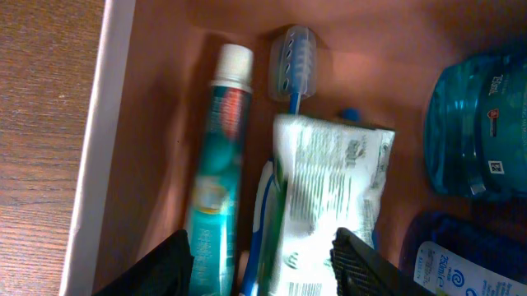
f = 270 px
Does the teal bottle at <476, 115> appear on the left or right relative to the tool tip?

right

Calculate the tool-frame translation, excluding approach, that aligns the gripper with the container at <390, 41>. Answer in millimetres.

69mm right, then 61mm up

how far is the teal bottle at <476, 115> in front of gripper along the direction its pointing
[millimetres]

56mm

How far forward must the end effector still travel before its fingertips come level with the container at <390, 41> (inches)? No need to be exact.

3in

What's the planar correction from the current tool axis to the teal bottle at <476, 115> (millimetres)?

107mm right, then 29mm up

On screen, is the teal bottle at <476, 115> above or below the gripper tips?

above

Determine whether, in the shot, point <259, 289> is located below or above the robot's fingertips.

below

